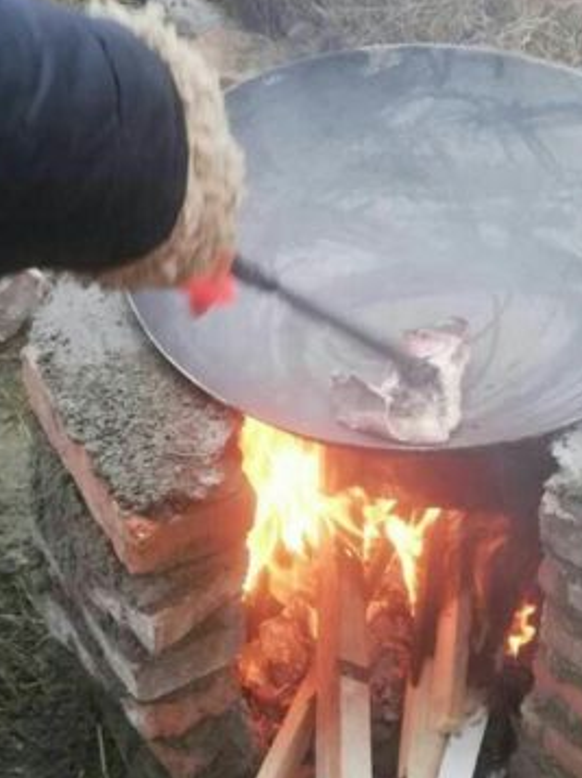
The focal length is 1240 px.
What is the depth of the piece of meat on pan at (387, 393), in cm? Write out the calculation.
Edge pixels: (333, 385), (464, 385)
Physical span ≈ 18.6 cm
Span in the image = 464 − 333 = 131 px
Distance from the camera = focal length × physical span / span in the image = 1240 × 18.6 / 131 = 176.1 cm
